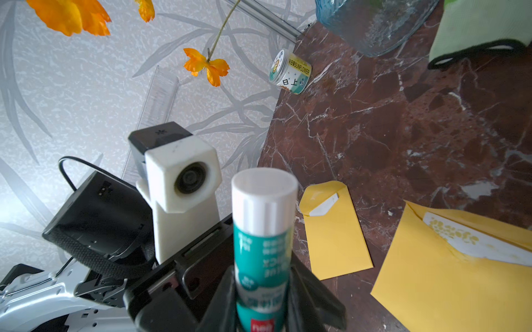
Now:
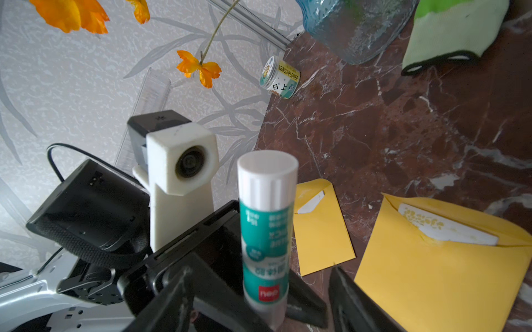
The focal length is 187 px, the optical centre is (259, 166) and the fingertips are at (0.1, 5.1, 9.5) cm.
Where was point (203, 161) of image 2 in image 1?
[204, 176]
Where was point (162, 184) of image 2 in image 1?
[162, 203]
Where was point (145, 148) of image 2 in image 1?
[145, 165]
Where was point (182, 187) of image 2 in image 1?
[183, 204]
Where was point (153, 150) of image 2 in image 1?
[151, 168]
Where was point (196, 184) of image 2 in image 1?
[198, 199]
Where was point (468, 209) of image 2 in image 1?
[509, 225]
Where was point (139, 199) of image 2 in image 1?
[146, 207]
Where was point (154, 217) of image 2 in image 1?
[157, 232]
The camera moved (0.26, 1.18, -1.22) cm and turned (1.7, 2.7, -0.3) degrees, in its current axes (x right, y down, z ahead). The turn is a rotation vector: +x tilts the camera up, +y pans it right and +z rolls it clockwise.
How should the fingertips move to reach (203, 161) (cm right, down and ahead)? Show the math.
In image 1: (204, 176)
Lens distortion: small
With the camera's turn undone = (204, 176) rotated by (-1.7, -2.7, 0.3) degrees = (194, 181)
Disparity in y = 181 - 161 = 20 px
Pixels from centre = 181 - 166 = 15 px
Depth = (focal length * move down - pixels from centre * move ahead) / disparity = (187 * 1.18 - 15 * (-1.22)) / 20 = (220.66 - (-18.3)) / 20 = 238.96 / 20 = 11.9 cm
Right of the camera = (x - centre x) * depth / focal length = (203 - 259) * 11.9 / 187 = -3.6 cm
Down from the camera = (y - centre y) * depth / focal length = (161 - 166) * 11.9 / 187 = -0.3 cm
From the fingertips = (right, down, depth) - fingertips = (-3.6, -0.3, 11.9) - (0.1, 5.1, 9.5) = (-3.7, -5.4, 2.4) cm
Between the fingers? no
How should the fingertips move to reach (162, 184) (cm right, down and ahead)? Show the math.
In image 1: (162, 203)
Lens distortion: small
With the camera's turn undone = (162, 203) rotated by (-1.7, -2.7, 0.3) degrees = (150, 209)
Disparity in y = 209 - 184 = 25 px
Pixels from centre = 209 - 166 = 43 px
Depth = (focal length * move down - pixels from centre * move ahead) / disparity = (187 * 1.18 - 43 * (-1.22)) / 25 = (220.66 - (-52.46)) / 25 = 273.12 / 25 = 10.9 cm
Right of the camera = (x - centre x) * depth / focal length = (162 - 259) * 10.9 / 187 = -5.7 cm
Down from the camera = (y - centre y) * depth / focal length = (184 - 166) * 10.9 / 187 = 1.0 cm
From the fingertips = (right, down, depth) - fingertips = (-5.7, 1.0, 10.9) - (0.1, 5.1, 9.5) = (-5.8, -4.1, 1.4) cm
Between the fingers? no
